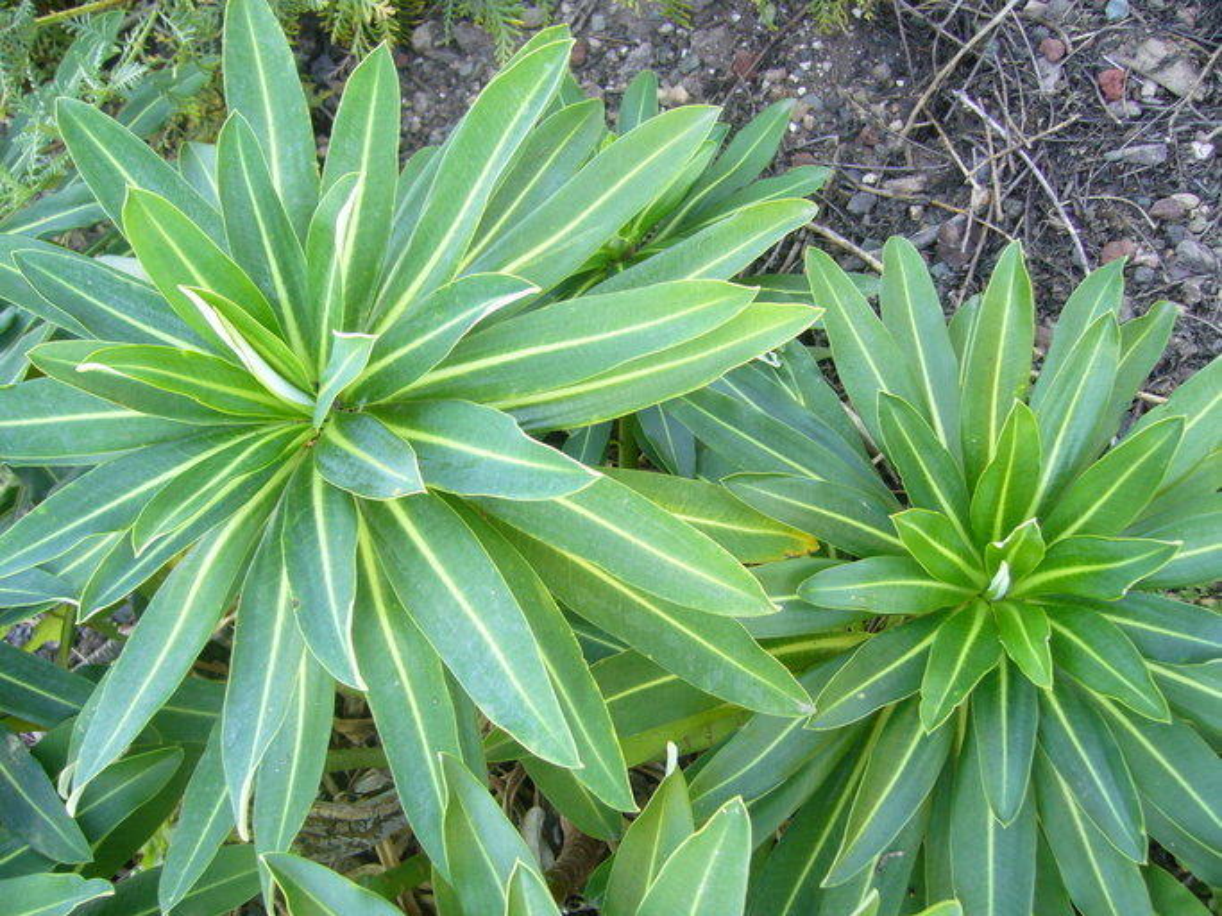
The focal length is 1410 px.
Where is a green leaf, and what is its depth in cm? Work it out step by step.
Pixel: (580, 339)
Opposite edges: (408, 389), (752, 292)
Size in pixels = √((752 − 408)² + (389 − 292)²) = 357 px
True size ≈ 11.1 cm
Depth = focal length × true size ÷ size in pixels = 1410 × 11.1 ÷ 357 = 43.8 cm
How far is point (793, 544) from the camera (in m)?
0.491
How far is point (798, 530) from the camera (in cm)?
49.1
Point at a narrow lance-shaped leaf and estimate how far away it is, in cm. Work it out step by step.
Pixel: (407, 700)
Opposite edges: (364, 525), (442, 865)
Size in pixels = √((442 − 364)² + (865 − 525)²) = 349 px
True size ≈ 11.2 cm
Depth = focal length × true size ÷ size in pixels = 1410 × 11.2 ÷ 349 = 45.2 cm
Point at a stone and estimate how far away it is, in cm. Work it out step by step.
Pixel: (1165, 67)
Opposite edges: (1120, 52), (1205, 90)
Size in pixels = √((1205 − 1120)² + (90 − 52)²) = 93 px
True size ≈ 4.6 cm
Depth = focal length × true size ÷ size in pixels = 1410 × 4.6 ÷ 93 = 69.7 cm
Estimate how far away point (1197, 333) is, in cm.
66.9
